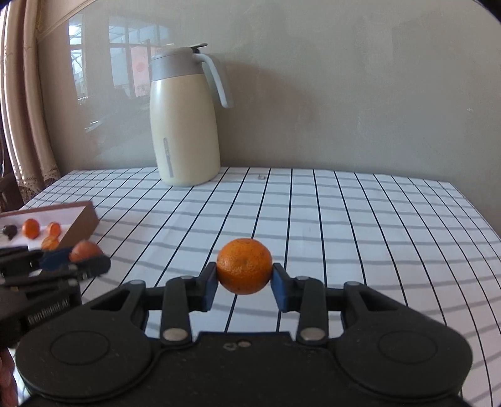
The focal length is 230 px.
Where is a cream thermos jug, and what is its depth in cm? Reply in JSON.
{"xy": [181, 108], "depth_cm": 37.9}
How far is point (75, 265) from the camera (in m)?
0.142
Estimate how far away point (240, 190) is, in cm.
43.5
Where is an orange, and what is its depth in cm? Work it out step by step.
Pixel: (244, 265)
Edges: (244, 238), (244, 294)
Span in the image = 294 - 238 = 56 px
Actual span ≈ 3.4 cm
Depth = focal length * actual span / span in the image = 230 * 3.4 / 56 = 14.0 cm
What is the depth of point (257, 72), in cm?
42.8
